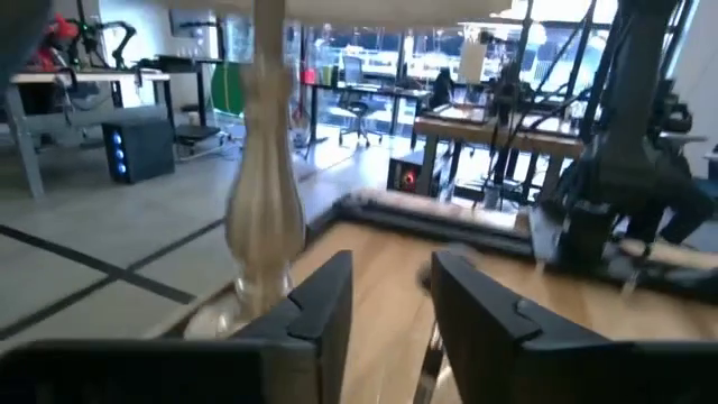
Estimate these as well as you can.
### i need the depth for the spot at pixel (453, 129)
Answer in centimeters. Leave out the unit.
168.6

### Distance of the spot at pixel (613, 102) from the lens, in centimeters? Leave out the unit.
44.5

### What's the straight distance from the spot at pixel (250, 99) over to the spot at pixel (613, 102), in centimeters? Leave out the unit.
44.2

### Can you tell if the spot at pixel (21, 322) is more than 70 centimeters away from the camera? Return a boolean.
true

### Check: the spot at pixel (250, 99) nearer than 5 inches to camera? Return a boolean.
false

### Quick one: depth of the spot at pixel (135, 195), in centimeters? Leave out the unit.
281.7

